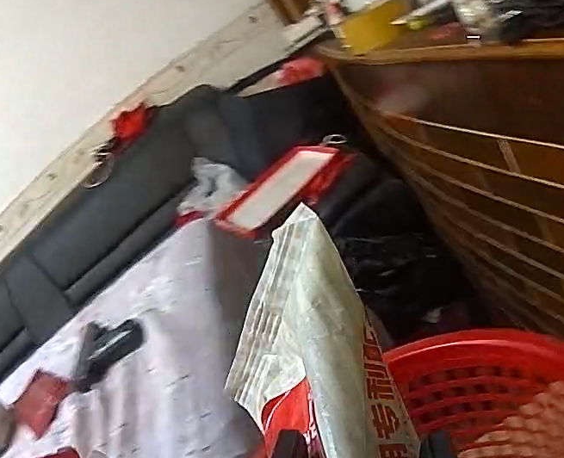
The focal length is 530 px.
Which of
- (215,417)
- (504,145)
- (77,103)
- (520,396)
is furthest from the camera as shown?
(77,103)

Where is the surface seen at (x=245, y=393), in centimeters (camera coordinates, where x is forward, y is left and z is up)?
(14.6, 1.1, -4.6)

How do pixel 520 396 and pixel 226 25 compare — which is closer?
pixel 520 396

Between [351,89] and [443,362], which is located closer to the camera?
[443,362]

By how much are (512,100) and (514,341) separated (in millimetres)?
325

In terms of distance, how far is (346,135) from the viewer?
143.2 centimetres

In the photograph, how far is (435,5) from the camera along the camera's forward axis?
0.565m

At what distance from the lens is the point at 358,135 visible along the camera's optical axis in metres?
1.437

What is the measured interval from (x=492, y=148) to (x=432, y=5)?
0.186 m

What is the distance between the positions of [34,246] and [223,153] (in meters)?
0.751

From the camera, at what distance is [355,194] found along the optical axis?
1.157 m

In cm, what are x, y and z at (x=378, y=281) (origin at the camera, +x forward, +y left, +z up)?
(105.0, -19.4, -10.6)

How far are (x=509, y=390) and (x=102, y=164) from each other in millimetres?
1680

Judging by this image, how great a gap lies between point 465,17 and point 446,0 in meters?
0.170

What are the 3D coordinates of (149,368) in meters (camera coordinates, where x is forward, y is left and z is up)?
(0.516, 0.138, -0.138)

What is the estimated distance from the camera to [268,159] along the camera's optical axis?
4.642ft

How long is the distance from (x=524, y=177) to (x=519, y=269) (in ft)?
0.759

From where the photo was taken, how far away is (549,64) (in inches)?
15.07

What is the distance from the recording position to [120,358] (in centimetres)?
58.9

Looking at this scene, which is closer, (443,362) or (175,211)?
(443,362)

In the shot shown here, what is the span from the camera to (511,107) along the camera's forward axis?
0.479 metres

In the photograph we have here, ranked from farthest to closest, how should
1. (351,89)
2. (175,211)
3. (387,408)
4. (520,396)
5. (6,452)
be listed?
1. (175,211)
2. (351,89)
3. (6,452)
4. (520,396)
5. (387,408)

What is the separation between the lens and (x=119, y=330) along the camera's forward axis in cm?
61.6
